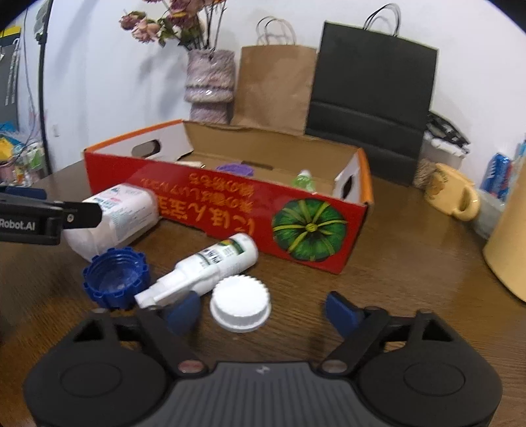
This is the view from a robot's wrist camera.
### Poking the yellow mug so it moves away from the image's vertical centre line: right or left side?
Left

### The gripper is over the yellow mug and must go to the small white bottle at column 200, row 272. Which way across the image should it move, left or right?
Left

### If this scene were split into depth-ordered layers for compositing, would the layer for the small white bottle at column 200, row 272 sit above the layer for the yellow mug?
Yes

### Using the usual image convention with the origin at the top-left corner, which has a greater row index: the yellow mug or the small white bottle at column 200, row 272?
The small white bottle

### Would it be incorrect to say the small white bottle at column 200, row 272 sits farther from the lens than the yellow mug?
Yes

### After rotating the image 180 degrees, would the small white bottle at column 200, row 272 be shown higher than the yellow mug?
Yes

